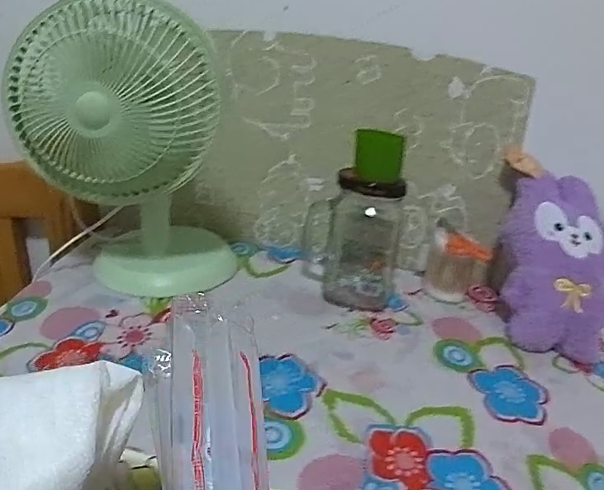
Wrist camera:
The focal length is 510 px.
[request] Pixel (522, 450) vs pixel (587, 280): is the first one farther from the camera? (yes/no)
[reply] no
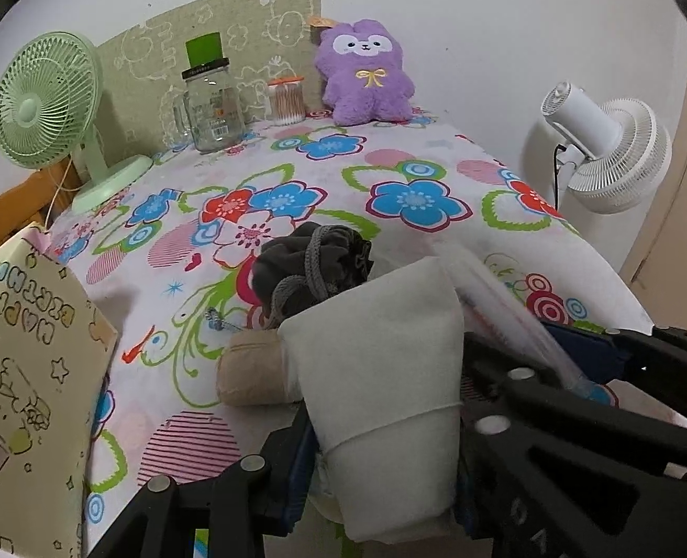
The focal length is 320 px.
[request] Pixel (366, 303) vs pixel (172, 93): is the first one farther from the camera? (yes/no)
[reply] no
